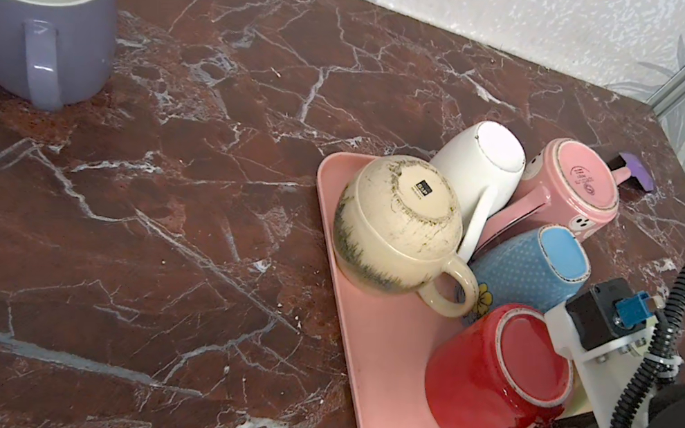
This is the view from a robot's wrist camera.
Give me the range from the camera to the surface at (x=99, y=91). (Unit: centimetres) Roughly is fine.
41 centimetres
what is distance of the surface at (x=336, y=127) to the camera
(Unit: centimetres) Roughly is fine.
48 centimetres
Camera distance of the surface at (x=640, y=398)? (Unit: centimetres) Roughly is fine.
19 centimetres
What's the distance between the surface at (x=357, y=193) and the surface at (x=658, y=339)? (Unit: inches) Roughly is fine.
9 inches
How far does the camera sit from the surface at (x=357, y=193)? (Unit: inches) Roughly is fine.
14 inches
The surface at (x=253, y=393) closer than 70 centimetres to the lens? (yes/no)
yes
